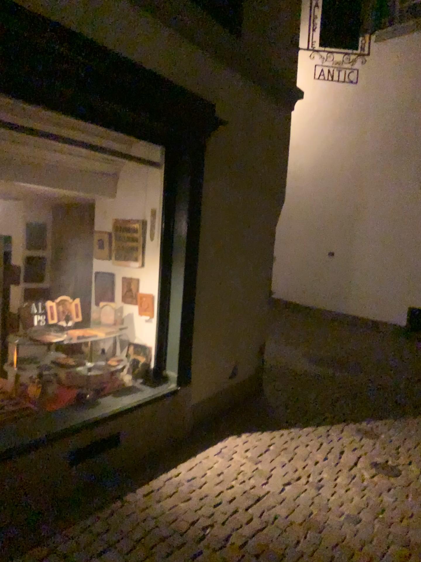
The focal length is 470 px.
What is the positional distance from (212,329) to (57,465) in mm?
1668

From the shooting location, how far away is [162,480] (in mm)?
2887

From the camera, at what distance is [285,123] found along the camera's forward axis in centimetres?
455

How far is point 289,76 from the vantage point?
443 centimetres

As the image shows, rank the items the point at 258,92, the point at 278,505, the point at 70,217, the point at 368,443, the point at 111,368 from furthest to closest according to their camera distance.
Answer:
the point at 70,217
the point at 258,92
the point at 368,443
the point at 111,368
the point at 278,505

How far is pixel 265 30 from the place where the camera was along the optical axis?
3982 mm

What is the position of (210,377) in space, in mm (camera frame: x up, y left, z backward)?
(-853, -7, -3906)

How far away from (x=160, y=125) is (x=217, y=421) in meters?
2.38

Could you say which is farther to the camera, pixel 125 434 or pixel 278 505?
pixel 125 434

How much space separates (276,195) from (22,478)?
3144 mm

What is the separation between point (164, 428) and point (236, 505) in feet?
2.85

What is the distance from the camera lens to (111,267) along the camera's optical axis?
369 centimetres

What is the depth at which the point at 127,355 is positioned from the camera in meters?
3.58

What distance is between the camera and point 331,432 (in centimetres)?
389

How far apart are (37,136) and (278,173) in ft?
8.02

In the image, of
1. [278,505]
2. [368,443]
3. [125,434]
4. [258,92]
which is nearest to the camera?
[278,505]

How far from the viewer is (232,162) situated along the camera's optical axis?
3889mm

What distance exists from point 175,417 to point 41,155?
2.03 meters

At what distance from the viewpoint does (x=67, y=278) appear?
462 cm

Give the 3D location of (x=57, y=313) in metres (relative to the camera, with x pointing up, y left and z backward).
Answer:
(-0.28, 1.08, -3.32)

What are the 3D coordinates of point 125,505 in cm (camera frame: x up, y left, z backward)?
(-125, 46, -256)

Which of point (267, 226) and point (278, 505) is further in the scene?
point (267, 226)

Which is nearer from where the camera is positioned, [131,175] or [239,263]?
[131,175]
